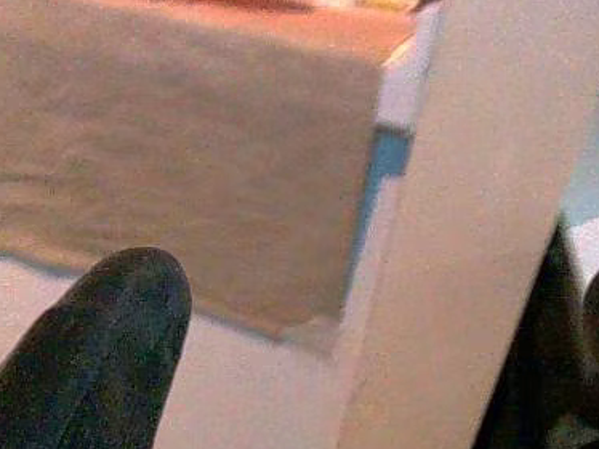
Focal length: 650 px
Question: Tell me how far into the scene the spot at (100,239) sits, measured from the camera. Report lengths in m. Number only.
Answer: 0.500

Question: What's the depth of the white post seen at (500,233) in this frame? Report lengths in m. Number only.
Answer: 0.394

Question: Tell me the distance from the camera to the spot at (119,360). Report lengths in m. Number only.
Answer: 0.076

Question: Tell me the distance from the viewpoint to the spot at (494,279). Report lengths in m. Number only.
Answer: 0.407

